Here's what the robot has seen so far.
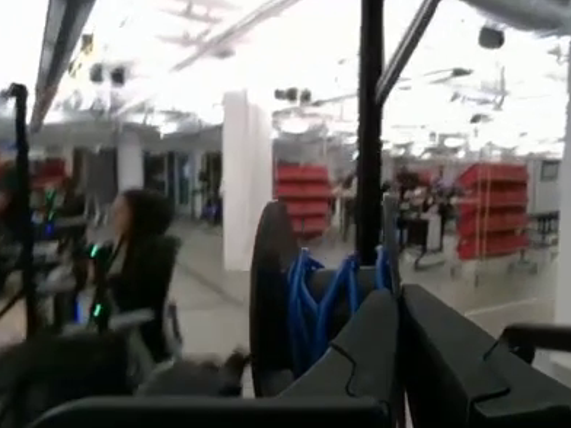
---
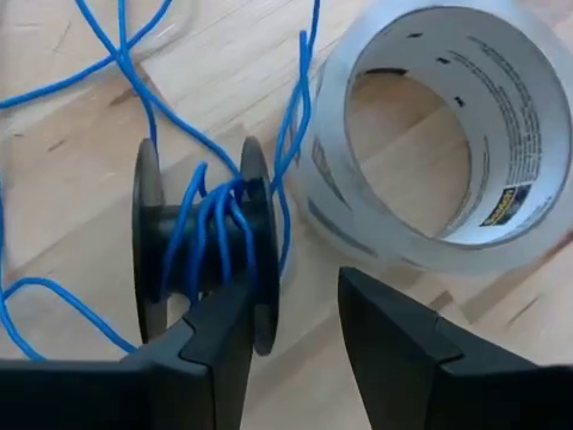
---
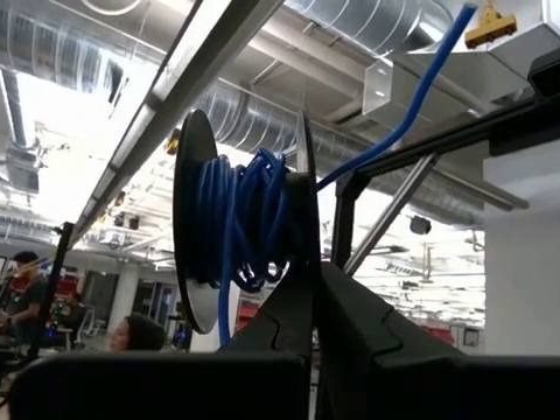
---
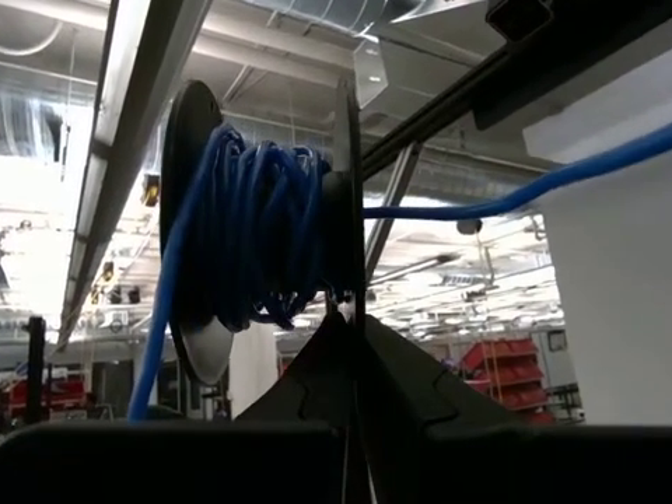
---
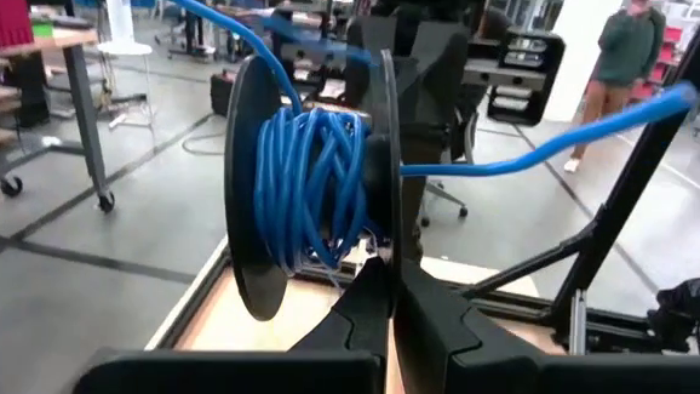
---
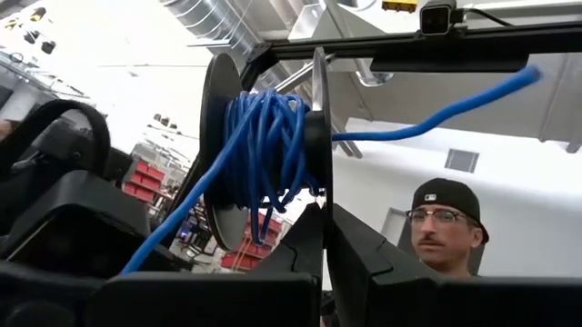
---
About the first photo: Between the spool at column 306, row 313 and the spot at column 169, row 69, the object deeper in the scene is the spot at column 169, row 69.
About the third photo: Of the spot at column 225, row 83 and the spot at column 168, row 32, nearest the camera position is the spot at column 168, row 32.
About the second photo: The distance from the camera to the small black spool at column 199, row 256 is 0.11 meters.
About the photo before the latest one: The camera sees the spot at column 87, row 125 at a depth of 1.94 meters.
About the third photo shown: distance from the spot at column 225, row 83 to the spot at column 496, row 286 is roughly 2.86 meters
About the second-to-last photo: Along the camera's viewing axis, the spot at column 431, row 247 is 2.42 meters out.
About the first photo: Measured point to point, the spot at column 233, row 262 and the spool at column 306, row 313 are 5.55 meters apart.
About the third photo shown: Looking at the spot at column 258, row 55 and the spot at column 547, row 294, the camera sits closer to the spot at column 258, row 55.
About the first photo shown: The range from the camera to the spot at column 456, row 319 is 0.08 meters.
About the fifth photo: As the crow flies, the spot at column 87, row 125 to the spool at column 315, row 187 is 2.27 meters.
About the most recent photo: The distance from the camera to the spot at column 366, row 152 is 3.75 meters.
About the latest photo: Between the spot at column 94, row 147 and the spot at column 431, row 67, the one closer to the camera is the spot at column 94, row 147.
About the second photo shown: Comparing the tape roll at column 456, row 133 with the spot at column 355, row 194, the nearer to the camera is the spot at column 355, row 194.
